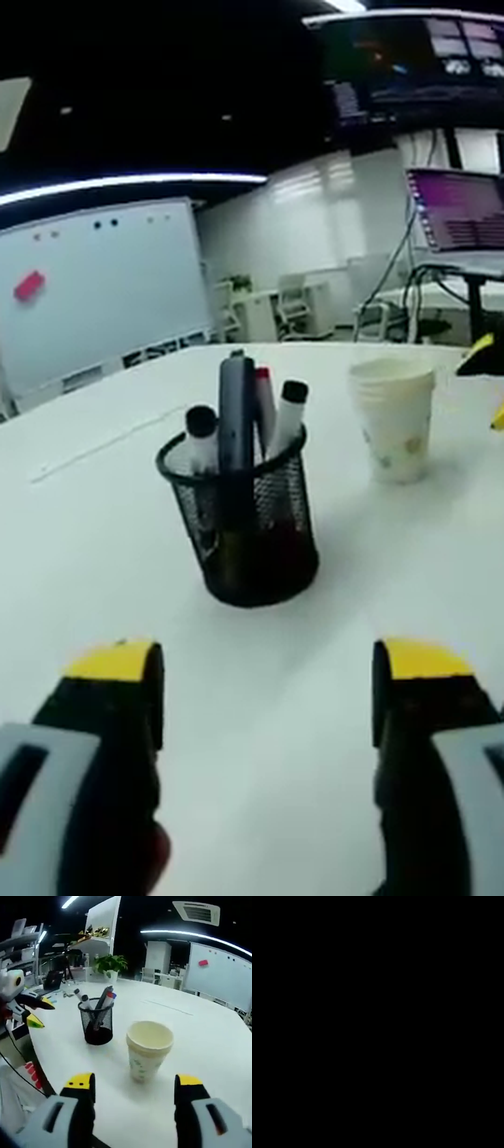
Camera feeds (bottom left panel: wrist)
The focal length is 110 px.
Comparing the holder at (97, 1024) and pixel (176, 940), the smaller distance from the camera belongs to the holder at (97, 1024).
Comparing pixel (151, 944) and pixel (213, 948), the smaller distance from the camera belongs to pixel (213, 948).
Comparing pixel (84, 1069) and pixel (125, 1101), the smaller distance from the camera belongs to pixel (125, 1101).
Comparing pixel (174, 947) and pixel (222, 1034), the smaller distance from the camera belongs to pixel (222, 1034).
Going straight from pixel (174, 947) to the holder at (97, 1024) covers 6.55 m.
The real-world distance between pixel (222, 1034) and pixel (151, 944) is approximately 6.27 m.
